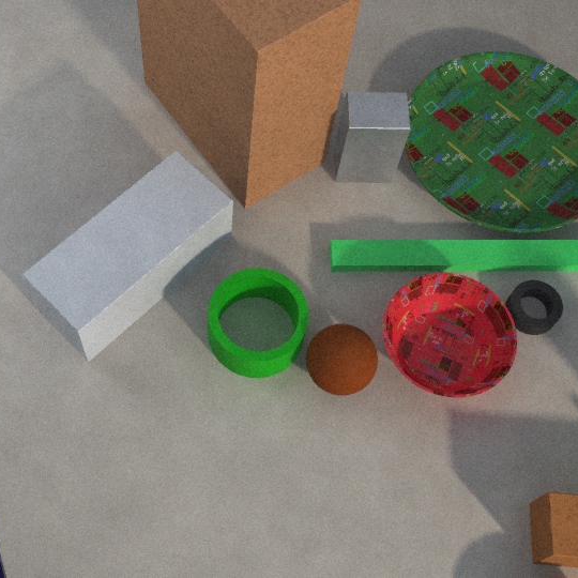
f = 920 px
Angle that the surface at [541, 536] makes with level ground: 90 degrees
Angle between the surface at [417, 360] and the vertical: 90 degrees
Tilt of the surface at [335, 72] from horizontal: 90 degrees
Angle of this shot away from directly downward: 25 degrees
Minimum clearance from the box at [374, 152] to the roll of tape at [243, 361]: 15 centimeters
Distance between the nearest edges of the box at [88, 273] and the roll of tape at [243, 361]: 4 centimeters
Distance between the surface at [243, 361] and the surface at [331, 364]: 8 centimeters
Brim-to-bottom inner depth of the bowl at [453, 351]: 4 centimeters
